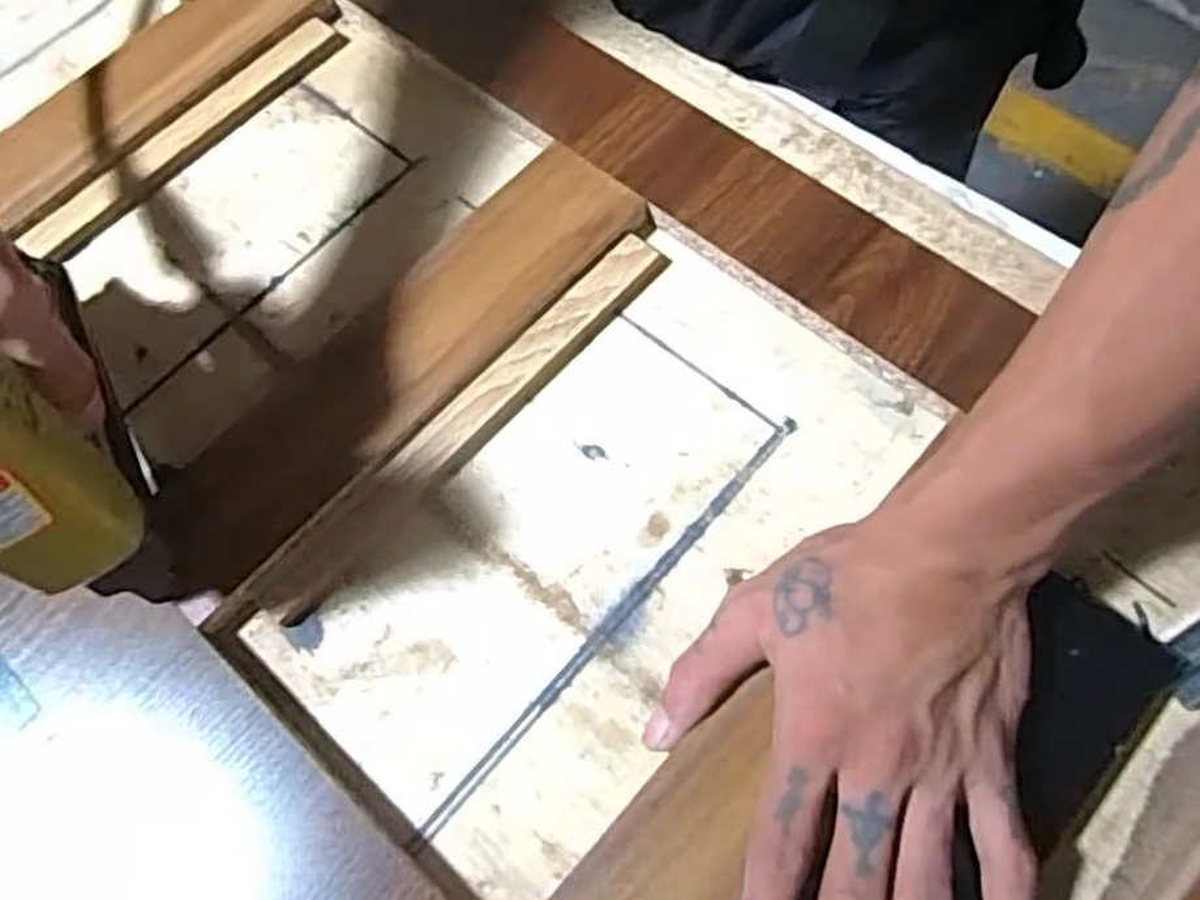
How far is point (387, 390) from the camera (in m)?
0.39
